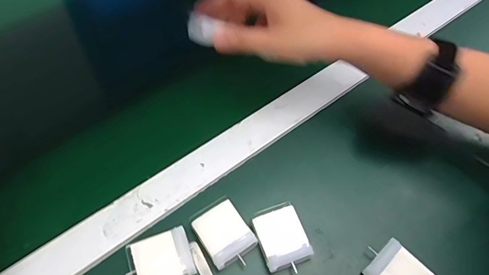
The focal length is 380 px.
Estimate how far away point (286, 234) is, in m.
0.335
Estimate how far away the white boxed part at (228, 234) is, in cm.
34.2
